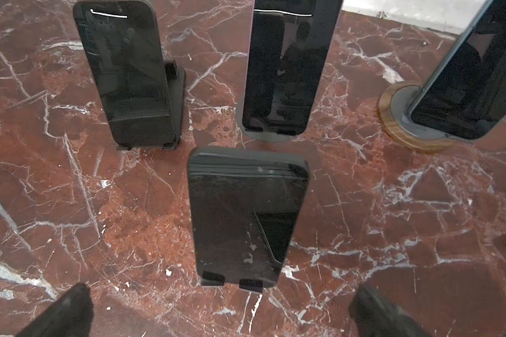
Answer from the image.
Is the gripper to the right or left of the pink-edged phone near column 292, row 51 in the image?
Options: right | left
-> left
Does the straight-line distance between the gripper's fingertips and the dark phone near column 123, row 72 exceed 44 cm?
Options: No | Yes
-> No
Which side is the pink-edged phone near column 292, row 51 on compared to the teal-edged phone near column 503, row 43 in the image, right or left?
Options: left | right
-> left
